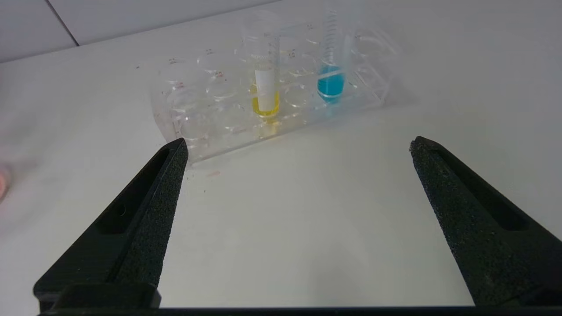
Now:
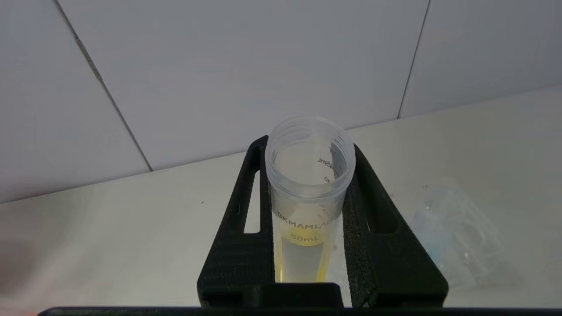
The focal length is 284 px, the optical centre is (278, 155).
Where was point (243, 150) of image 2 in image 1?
[170, 23]
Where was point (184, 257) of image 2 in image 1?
[123, 112]
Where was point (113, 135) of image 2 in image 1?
out of view
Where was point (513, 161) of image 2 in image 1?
[421, 22]
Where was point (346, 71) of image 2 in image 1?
out of view
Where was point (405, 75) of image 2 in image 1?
out of view
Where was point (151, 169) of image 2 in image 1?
[77, 44]
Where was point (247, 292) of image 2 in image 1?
on the gripper
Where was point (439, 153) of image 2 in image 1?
[361, 19]
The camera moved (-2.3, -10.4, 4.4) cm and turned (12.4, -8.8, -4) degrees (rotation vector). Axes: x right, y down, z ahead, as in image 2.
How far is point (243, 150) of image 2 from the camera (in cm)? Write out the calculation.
Match in image 1: (170, 23)
Lens distortion: small
With the camera's turn undone = (170, 23) rotated by (-12.4, 8.8, 4) degrees = (230, 91)
Disparity in y = 91 - 150 = -59 px
Pixels from centre = 91 - 155 = -64 px
Depth = (focal length · move down - pixels from centre · move ahead) / disparity = (284 · (-10.4) - (-64) · 4.4) / (-59) = (-2953.6 - (-281.6)) / (-59) = -2672 / (-59) = 45.3 cm
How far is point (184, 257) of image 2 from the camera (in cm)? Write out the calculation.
Match in image 1: (123, 112)
Lens distortion: small
With the camera's turn undone = (123, 112) rotated by (-12.4, 8.8, 4) degrees = (178, 166)
Disparity in y = 166 - 257 = -91 px
Pixels from centre = 166 - 155 = 11 px
Depth = (focal length · move down - pixels from centre · move ahead) / disparity = (284 · (-10.4) - 11 · 4.4) / (-91) = (-2953.6 - 48.4) / (-91) = -3002 / (-91) = 33.0 cm
